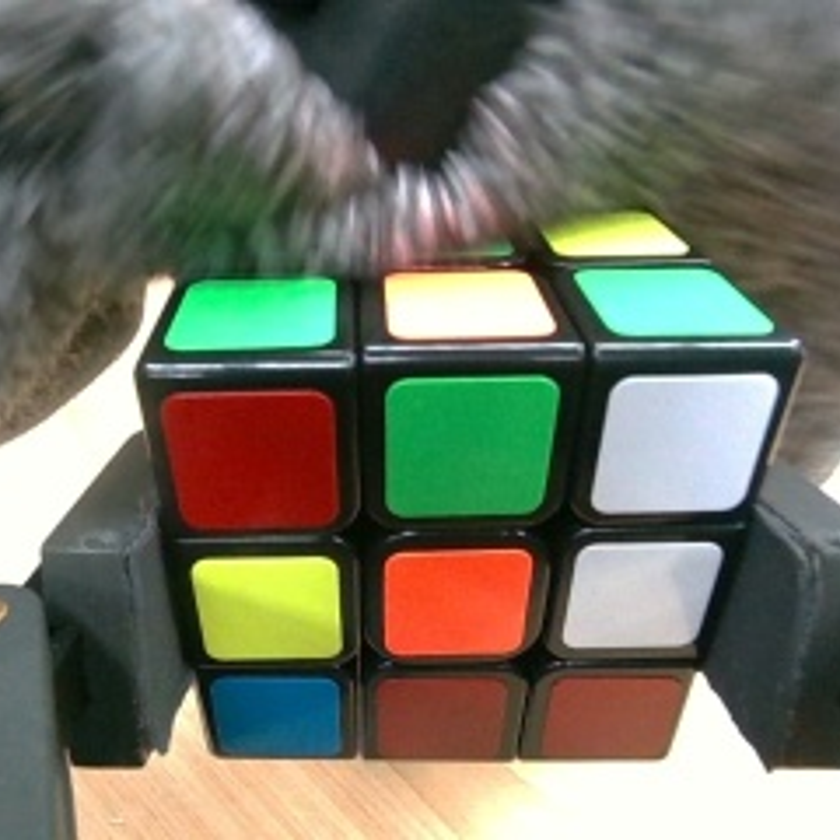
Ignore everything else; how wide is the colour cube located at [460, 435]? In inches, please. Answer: 2.3 in
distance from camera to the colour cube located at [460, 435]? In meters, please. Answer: 0.071 m
